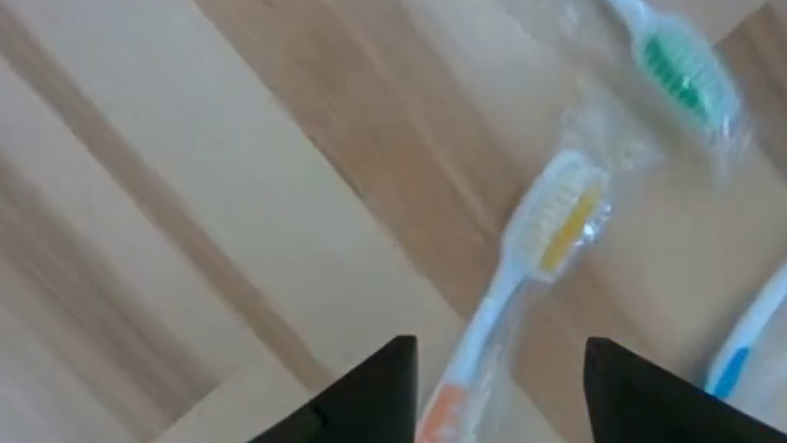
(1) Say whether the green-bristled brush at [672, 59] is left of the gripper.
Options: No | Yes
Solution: No
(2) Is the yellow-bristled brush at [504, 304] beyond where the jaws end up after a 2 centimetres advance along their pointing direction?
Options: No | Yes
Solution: Yes
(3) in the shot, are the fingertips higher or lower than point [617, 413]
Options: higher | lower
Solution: higher
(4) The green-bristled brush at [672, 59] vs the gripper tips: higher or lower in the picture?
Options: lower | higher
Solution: higher
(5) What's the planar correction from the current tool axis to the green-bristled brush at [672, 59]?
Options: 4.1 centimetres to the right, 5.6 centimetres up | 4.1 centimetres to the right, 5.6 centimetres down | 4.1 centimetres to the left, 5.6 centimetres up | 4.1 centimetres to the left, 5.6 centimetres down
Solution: 4.1 centimetres to the right, 5.6 centimetres up
